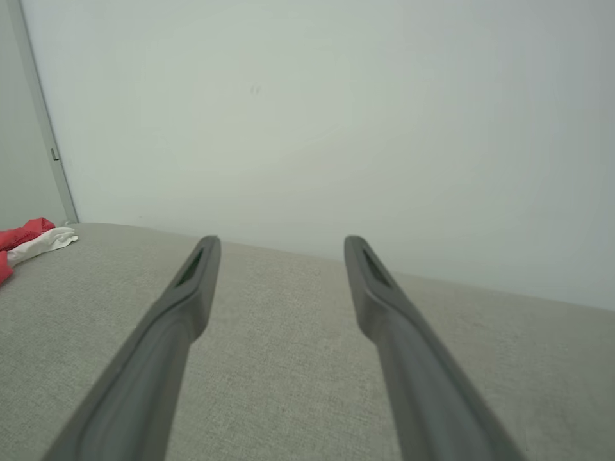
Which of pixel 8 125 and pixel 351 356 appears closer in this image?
pixel 351 356

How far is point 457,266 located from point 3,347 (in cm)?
67.9

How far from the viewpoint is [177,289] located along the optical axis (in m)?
0.083

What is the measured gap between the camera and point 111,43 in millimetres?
660

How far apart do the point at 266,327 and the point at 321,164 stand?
1.249 feet

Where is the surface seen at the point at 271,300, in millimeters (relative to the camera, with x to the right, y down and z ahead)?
(-43, 84, 371)

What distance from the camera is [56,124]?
0.808 m

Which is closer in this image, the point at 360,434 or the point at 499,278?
the point at 360,434

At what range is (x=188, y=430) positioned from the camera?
0.730ft

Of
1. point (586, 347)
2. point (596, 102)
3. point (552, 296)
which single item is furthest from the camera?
point (552, 296)

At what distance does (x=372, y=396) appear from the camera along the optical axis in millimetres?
258

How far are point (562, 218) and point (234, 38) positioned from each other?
657mm

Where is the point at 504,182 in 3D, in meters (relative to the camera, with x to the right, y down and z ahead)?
(0.324, -0.079, 0.538)

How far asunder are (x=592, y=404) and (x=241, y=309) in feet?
1.072

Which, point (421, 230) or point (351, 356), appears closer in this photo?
point (351, 356)

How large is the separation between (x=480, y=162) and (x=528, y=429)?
1.356 feet

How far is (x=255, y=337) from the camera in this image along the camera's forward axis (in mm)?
312

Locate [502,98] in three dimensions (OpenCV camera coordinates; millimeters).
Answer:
(299, -203, 497)

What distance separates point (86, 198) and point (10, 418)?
83.5 cm

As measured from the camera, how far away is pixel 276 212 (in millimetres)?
688

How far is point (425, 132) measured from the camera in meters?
0.545

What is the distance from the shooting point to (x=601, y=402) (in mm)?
267

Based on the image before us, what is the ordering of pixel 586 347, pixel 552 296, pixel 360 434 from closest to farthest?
pixel 360 434 → pixel 586 347 → pixel 552 296
